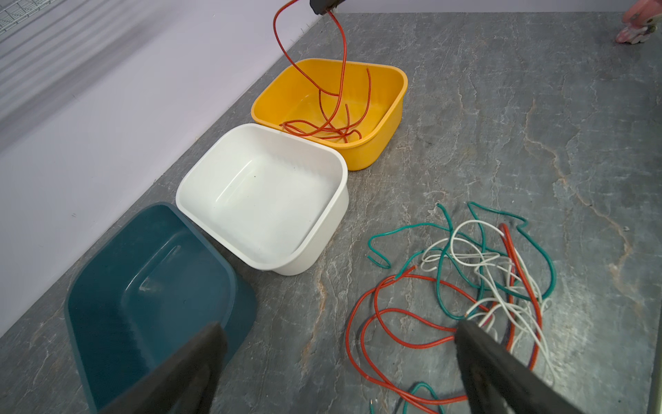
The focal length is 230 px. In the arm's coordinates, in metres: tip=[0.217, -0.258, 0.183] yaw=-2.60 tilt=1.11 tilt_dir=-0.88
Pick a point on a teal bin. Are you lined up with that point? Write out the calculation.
Teal bin: pixel (157, 285)
Spot straight below the gripper: (380, 363)
Error right in the image ≈ -0.314 m
Error up in the image ≈ 0.097 m
Image right, in the arm's axes = (cos(yaw), sin(yaw)) = (cos(-2.60), sin(-2.60)) = (-0.857, -0.516)
Image up, in the arm's axes = (-sin(yaw), cos(yaw)) = (0.516, -0.857)
Move = error right · image right + error up · image up = -0.314 · (-0.857, -0.516) + 0.097 · (0.516, -0.857) = (0.319, 0.079) m
Goal = tip + move = (0.217, -0.258) + (0.319, 0.079) = (0.536, -0.179) m
Length of the move = √(0.319² + 0.079²) = 0.329 m
Lined up (within 0.02 m)? 0.329 ≥ 0.02, so no
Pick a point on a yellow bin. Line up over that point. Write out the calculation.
Yellow bin: pixel (288, 101)
Spot straight below the gripper: (380, 363)
Error right in the image ≈ -0.127 m
Error up in the image ≈ 0.406 m
Image right, in the arm's axes = (cos(yaw), sin(yaw)) = (cos(-2.60), sin(-2.60)) = (-0.857, -0.516)
Image up, in the arm's axes = (-sin(yaw), cos(yaw)) = (0.516, -0.857)
Move = error right · image right + error up · image up = -0.127 · (-0.857, -0.516) + 0.406 · (0.516, -0.857) = (0.318, -0.282) m
Goal = tip + move = (0.217, -0.258) + (0.318, -0.282) = (0.535, -0.540) m
Length of the move = √(0.318² + (-0.282)²) = 0.425 m
Lined up already (within 0.02 m)? 0.425 ≥ 0.02, so no
